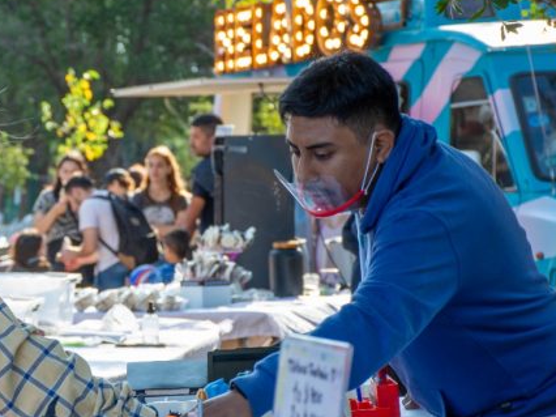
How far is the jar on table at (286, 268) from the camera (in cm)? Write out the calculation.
Edges: (286, 240), (286, 298)
Physical size ≈ 34.6 cm
Apparent size = 298 - 240 = 58 px
Focal length ≈ 1450 px
Distance from the camera = focal length · physical size / apparent size = 1450 · 34.6 / 58 = 865.0 cm
